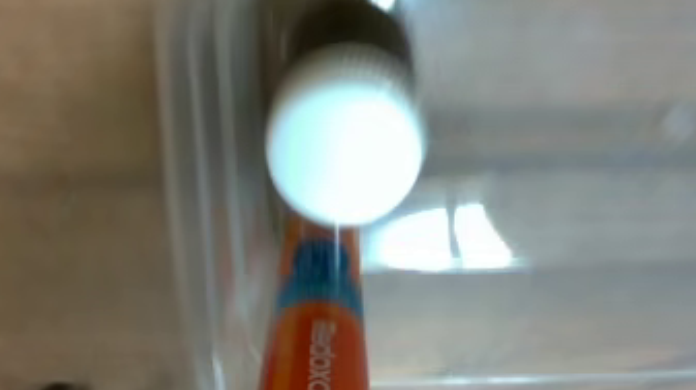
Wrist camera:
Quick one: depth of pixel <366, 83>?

about 11.3 centimeters

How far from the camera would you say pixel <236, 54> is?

about 22.8 centimeters

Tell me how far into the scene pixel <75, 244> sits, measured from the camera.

about 25.1 centimeters

